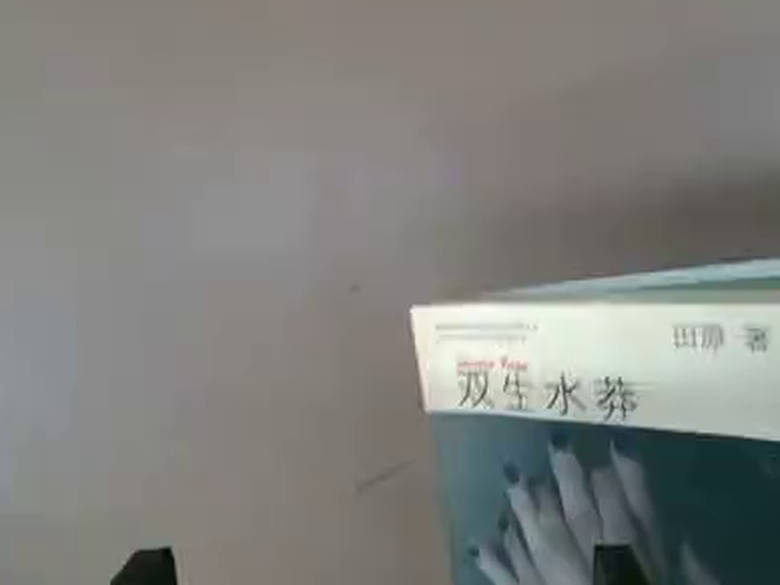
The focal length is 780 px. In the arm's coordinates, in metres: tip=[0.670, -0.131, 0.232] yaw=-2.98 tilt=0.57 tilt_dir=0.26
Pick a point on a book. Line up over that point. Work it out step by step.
Book: pixel (642, 409)
Spot straight below the gripper: (649, 364)
Error right in the picture ≈ -0.003 m
Error up in the picture ≈ -0.019 m
Picture right, in the arm's axes = (cos(yaw), sin(yaw)) = (cos(-2.98), sin(-2.98)) = (-0.987, -0.161)
Picture up, in the arm's axes = (-sin(yaw), cos(yaw)) = (0.161, -0.987)
Move = error right × picture right + error up × picture up = -0.003 × (-0.987, -0.161) + (-0.019) × (0.161, -0.987) = (0.000, 0.019) m
Target = tip + move = (0.670, -0.131) + (0.000, 0.019) = (0.670, -0.112) m
Length of the move = √(0.000² + 0.019²) = 0.019 m
Already lined up (within 0.02 m)? 0.019 < 0.02, so yes
